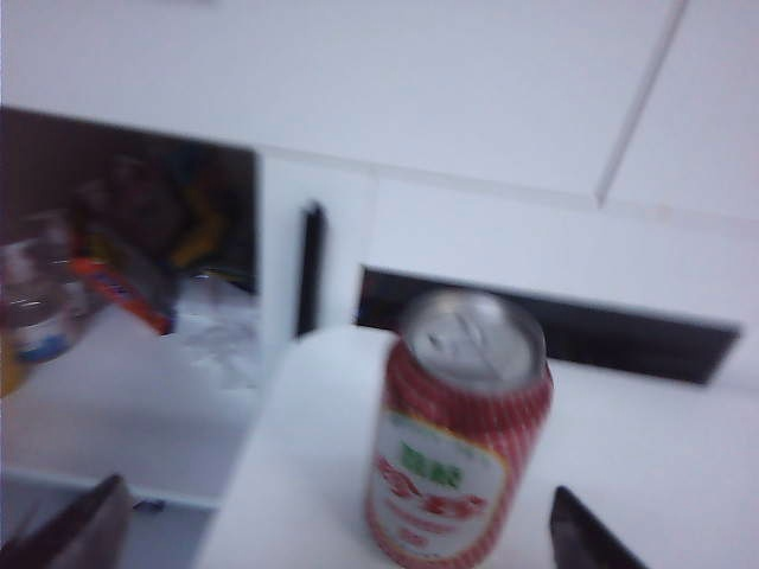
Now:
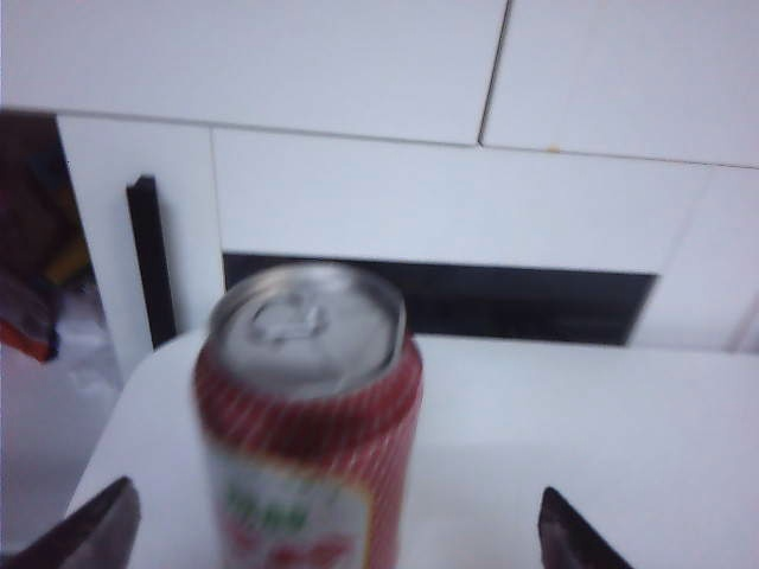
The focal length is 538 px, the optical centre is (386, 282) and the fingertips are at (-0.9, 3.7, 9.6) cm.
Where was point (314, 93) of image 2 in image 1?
[463, 147]
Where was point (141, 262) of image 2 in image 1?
[304, 269]
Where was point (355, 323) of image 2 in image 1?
[506, 344]
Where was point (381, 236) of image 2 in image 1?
[497, 269]
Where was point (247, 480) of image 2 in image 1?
[418, 444]
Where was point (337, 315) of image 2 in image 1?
[493, 337]
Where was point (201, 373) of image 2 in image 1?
[393, 361]
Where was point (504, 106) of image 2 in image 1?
[626, 168]
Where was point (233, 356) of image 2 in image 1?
[419, 352]
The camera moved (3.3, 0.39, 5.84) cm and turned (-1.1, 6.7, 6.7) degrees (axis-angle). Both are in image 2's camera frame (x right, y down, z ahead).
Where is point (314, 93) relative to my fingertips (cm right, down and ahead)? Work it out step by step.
Match in image 1: (463, 147)
Lens distortion: small
With the camera's turn undone = (463, 147) rotated by (1.1, -6.7, -6.7) degrees = (383, 133)
Shift in x = 383 − 314 = 69 px
Pixels from centre = 383 − 386 = -3 px
Depth = (focal length × move right − pixels from centre × move ahead) / shift = (538 × 3.3 − (-3) × 5.84) / 69 = (1775.4 − (-17.52)) / 69 = 1792.92 / 69 = 26.0 cm
Right of the camera = (x − centre x) × depth / focal length = (314 − 386) × 26.0 / 538 = -3.5 cm
Down from the camera = (y − centre y) × depth / focal length = (93 − 282) × 26.0 / 538 = -9.1 cm
Offset = (right, down, depth) − fingertips = (-3.5, -9.1, 26.0) − (-0.9, 3.7, 9.6) = (-2.6, -12.8, 16.4) cm
Would the fingertips close on that exact spot? no
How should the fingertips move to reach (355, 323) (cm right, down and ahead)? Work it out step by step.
Match in image 1: (506, 344)
Lens distortion: small
With the camera's turn undone = (506, 344) rotated by (1.1, -6.7, -6.7) degrees = (447, 322)
Shift in x = 447 − 355 = 92 px
Pixels from centre = 447 − 386 = 61 px
Depth = (focal length × move right − pixels from centre × move ahead) / shift = (538 × 3.3 − 61 × 5.84) / 92 = (1775.4 − 356.24) / 92 = 1419.16 / 92 = 15.4 cm
Right of the camera = (x − centre x) × depth / focal length = (355 − 386) × 15.4 / 538 = -0.9 cm
Down from the camera = (y − centre y) × depth / focal length = (323 − 282) × 15.4 / 538 = 1.2 cm
Offset = (right, down, depth) − fingertips = (-0.9, 1.2, 15.4) − (-0.9, 3.7, 9.6) = (0.0, -2.5, 5.8) cm
Would the fingertips close on that exact spot? no
